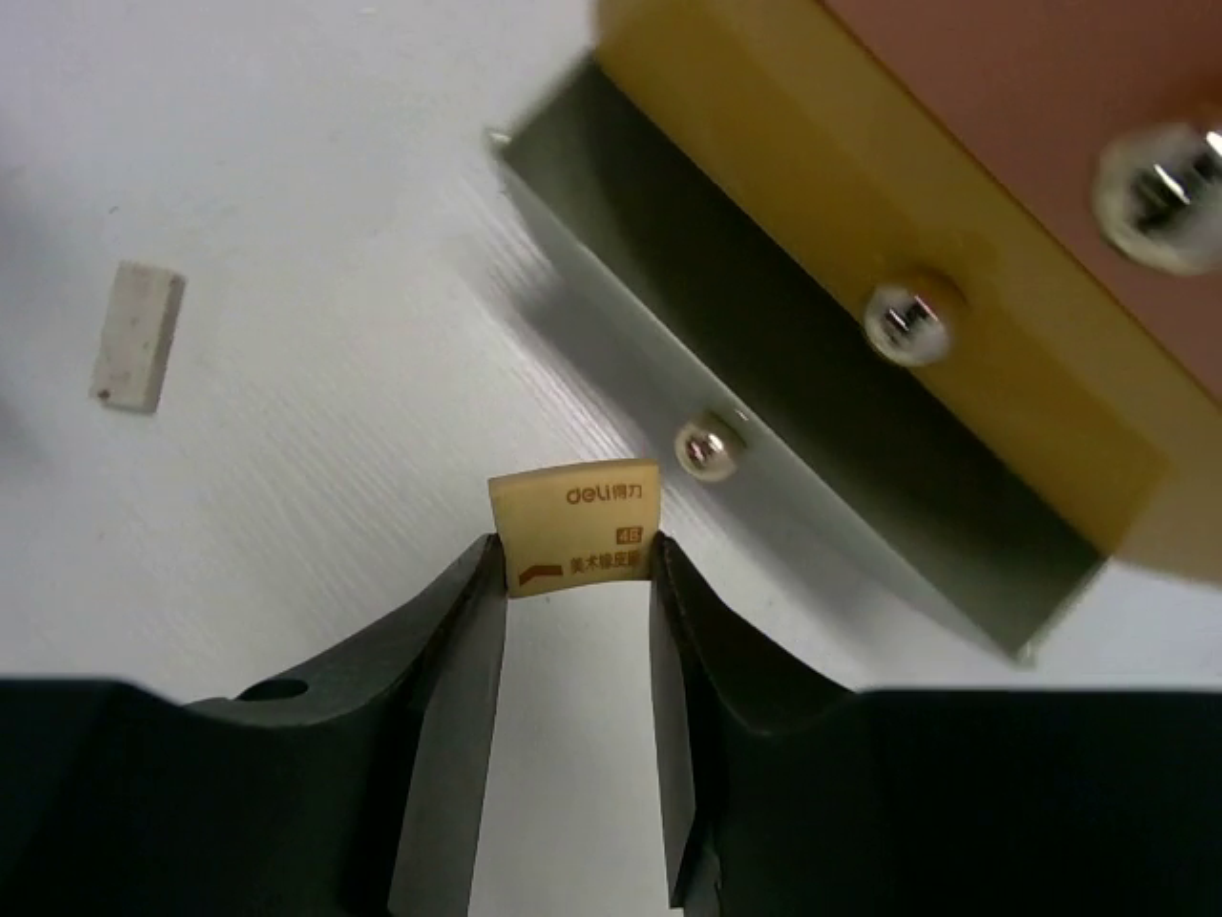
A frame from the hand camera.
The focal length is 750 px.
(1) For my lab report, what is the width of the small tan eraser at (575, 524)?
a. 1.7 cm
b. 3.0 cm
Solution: b
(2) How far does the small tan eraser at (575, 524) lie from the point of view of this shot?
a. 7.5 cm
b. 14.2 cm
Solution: b
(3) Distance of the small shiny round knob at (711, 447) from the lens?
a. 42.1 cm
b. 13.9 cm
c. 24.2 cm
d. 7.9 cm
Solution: c
